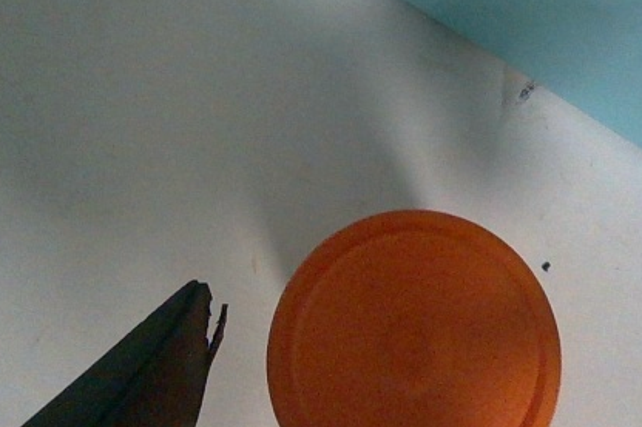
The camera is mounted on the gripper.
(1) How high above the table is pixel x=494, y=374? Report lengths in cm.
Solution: 8.0 centimeters
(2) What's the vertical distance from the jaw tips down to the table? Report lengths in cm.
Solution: 8.0 centimeters
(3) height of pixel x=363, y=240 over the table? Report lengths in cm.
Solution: 7.9 centimeters
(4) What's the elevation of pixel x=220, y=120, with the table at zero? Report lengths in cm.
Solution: 0.0 centimeters
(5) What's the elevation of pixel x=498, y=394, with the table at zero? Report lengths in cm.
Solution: 8.0 centimeters
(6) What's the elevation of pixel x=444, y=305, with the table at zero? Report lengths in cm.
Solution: 8.0 centimeters
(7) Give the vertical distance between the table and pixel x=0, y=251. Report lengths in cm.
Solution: 0.0 centimeters
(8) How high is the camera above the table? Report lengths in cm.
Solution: 18.3 centimeters
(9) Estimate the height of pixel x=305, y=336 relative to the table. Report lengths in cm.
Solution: 8.0 centimeters
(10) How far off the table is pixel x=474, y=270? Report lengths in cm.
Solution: 7.9 centimeters
